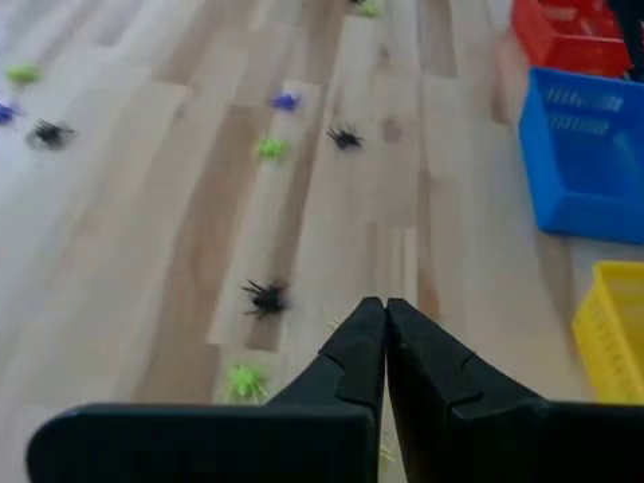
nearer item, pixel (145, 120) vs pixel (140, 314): Pixel (140, 314)
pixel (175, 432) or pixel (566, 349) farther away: Pixel (566, 349)
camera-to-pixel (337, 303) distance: 29.5 centimetres
